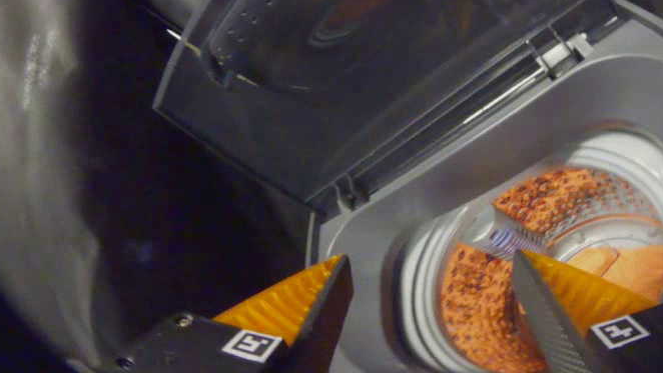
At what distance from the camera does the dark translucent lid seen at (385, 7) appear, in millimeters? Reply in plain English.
In this image, the depth of the dark translucent lid seen at (385, 7) is roughly 178 millimeters.

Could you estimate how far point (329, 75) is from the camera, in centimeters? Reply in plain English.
Point (329, 75) sits 23 centimeters from the camera.

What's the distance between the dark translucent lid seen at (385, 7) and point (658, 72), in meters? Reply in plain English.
Going straight from the dark translucent lid seen at (385, 7) to point (658, 72) covers 0.18 meters.

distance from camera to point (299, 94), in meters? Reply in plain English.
Looking through the camera, point (299, 94) is about 0.25 meters away.

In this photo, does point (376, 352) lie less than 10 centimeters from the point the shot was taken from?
no

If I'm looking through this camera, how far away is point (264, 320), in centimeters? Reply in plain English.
Point (264, 320) lies at roughly 10 centimeters from the camera.

